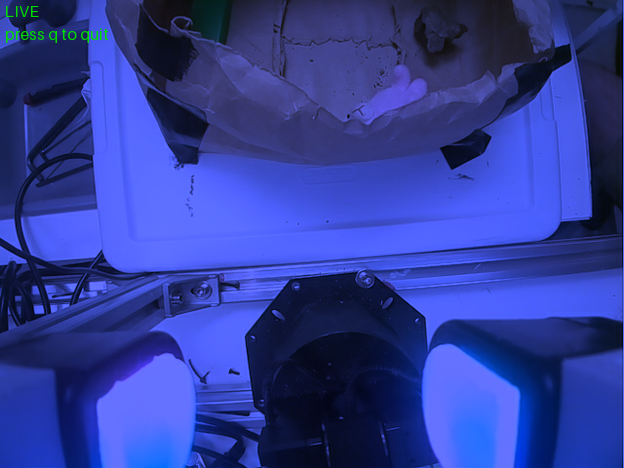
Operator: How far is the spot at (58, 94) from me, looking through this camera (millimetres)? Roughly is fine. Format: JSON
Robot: {"answer_mm": 317}
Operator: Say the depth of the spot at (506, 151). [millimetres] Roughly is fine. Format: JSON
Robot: {"answer_mm": 302}
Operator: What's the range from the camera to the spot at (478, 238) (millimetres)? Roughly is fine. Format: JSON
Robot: {"answer_mm": 297}
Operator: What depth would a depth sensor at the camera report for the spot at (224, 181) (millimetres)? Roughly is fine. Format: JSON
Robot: {"answer_mm": 292}
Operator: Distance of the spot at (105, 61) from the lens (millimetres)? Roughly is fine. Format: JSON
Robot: {"answer_mm": 286}
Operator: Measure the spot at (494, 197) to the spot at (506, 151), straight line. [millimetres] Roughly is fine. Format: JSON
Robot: {"answer_mm": 48}
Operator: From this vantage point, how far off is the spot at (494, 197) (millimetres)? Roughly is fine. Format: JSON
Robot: {"answer_mm": 301}
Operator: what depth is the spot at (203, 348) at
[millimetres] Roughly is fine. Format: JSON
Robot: {"answer_mm": 295}
